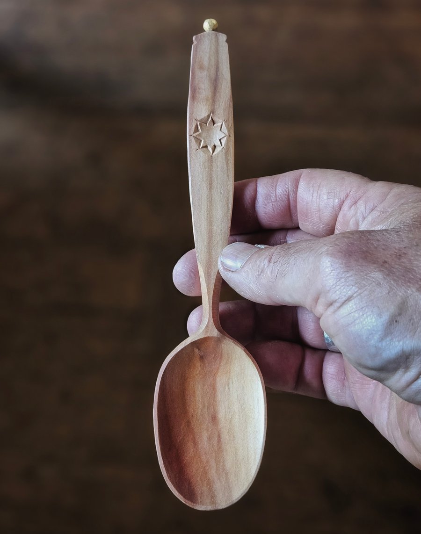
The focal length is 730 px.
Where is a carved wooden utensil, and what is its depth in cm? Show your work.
Position in the image: (209, 357)
Opposite edges: (209, 25), (209, 507)
Span in pixels = 507 − 25 = 482 px
Actual span ≈ 18.2 cm
Distance = focal length × actual span / span in pixels = 730 × 18.2 / 482 = 27.6 cm
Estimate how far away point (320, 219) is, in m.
0.299
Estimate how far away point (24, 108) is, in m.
0.398
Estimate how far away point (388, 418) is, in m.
0.275
